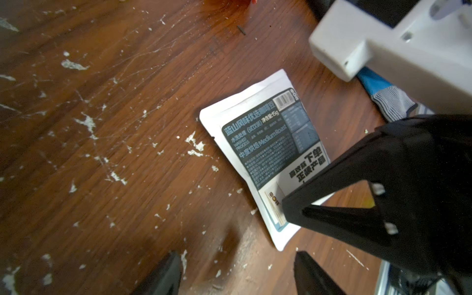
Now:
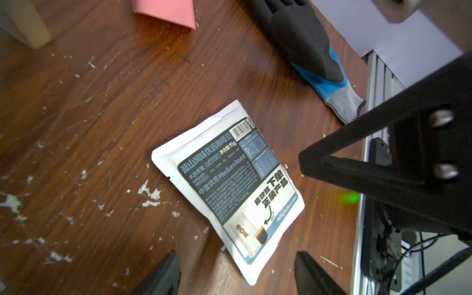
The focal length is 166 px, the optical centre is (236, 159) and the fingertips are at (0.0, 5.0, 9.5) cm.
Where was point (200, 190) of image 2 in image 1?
[241, 154]
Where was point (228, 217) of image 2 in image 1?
[263, 184]
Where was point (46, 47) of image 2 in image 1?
[129, 0]
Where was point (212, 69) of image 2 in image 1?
[263, 44]
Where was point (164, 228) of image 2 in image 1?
[203, 178]
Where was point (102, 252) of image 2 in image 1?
[150, 183]
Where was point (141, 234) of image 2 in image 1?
[183, 178]
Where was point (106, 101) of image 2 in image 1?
[170, 55]
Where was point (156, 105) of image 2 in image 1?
[211, 67]
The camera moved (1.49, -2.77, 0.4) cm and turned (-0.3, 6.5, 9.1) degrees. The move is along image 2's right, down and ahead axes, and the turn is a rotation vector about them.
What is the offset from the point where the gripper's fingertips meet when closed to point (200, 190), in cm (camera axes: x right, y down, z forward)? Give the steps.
Match in image 1: (241, 154)
Lens distortion: small
Without the rotation = (241, 154) rotated by (0.3, -6.5, -9.1) degrees = (221, 154)
Parallax in y = 154 - 190 = -36 px
Pixels from centre = 154 - 159 = -5 px
Depth = (focal length * move down - pixels from centre * move ahead) / parallax = (166 * (-2.77) - (-5) * 0.4) / (-36) = (-459.82 - (-2)) / (-36) = -457.82 / (-36) = 12.7 cm
Right of the camera: about -2.7 cm
Down from the camera: about 2.2 cm
From the fingertips = (right, down, depth) - fingertips = (-2.7, 2.2, 12.7) - (0.0, 5.0, 9.5) = (-2.7, -2.8, 3.2) cm
Between the fingers? no
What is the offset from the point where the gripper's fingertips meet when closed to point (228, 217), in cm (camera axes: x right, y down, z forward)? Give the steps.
Match in image 1: (263, 184)
Lens distortion: small
Without the rotation = (263, 184) rotated by (0.3, -6.5, -9.1) degrees = (247, 180)
Parallax in y = 180 - 217 = -37 px
Pixels from centre = 180 - 159 = 21 px
Depth = (focal length * move down - pixels from centre * move ahead) / parallax = (166 * (-2.77) - 21 * 0.4) / (-37) = (-459.82 - 8.4) / (-37) = -468.22 / (-37) = 12.7 cm
Right of the camera: about -0.6 cm
Down from the camera: about 4.1 cm
From the fingertips = (right, down, depth) - fingertips = (-0.6, 4.1, 12.7) - (0.0, 5.0, 9.5) = (-0.6, -0.9, 3.2) cm
Between the fingers? no
